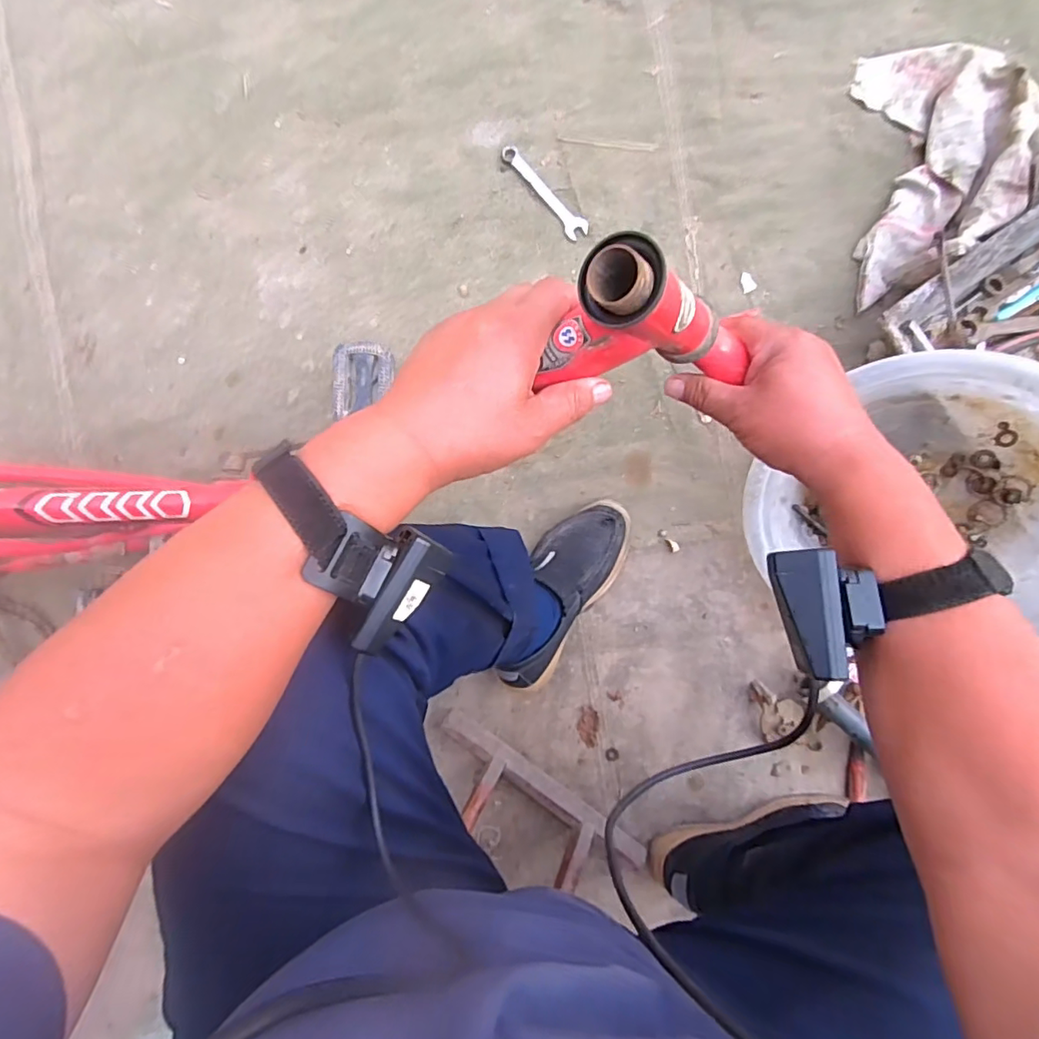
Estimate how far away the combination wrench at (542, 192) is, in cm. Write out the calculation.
Edges: (501, 150), (584, 237)
True span across the line of sight ~ 16.0 cm
Span in the image = sqrt((584 - 501)**2 + (237 - 150)**2) = 120 px
Focal length ~ 550 px
Distance = focal length * true span / span in the image = 550 * 16.0 / 120 = 73.3 cm
